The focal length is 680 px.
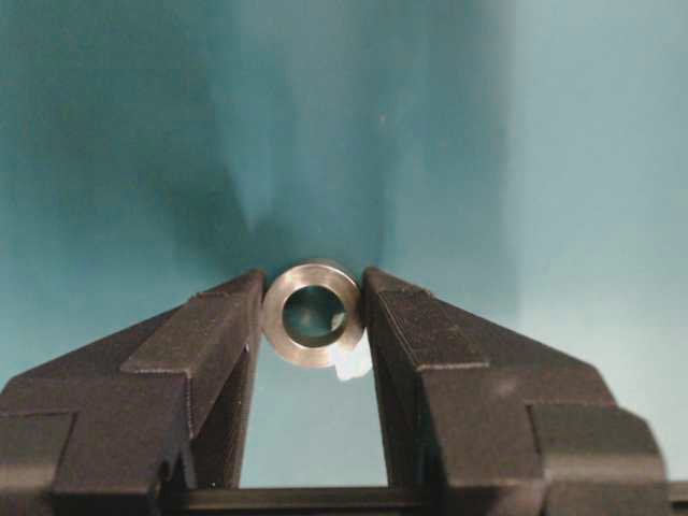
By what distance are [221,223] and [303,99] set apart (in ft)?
0.106

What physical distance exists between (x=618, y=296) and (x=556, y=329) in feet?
0.052

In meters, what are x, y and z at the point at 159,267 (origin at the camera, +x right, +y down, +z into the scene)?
(-0.038, 0.003, 0.153)

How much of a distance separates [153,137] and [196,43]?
0.072 ft

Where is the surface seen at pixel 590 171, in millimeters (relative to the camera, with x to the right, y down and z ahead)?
(57, -18, 150)

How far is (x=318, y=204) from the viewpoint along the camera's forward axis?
0.151 metres

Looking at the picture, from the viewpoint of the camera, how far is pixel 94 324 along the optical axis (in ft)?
0.513

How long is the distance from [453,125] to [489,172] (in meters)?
0.013

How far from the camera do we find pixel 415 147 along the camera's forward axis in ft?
0.489

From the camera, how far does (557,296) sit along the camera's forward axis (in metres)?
0.155

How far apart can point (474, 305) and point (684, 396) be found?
2.17 inches

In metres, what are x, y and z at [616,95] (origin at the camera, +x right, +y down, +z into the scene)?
(0.061, -0.034, 0.147)

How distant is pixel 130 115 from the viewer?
14.7cm

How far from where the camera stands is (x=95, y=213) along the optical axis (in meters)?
0.151

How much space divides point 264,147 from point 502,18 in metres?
0.057

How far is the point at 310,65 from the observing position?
14.6 centimetres

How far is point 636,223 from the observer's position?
15.2cm

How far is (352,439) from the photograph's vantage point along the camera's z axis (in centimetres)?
16.3
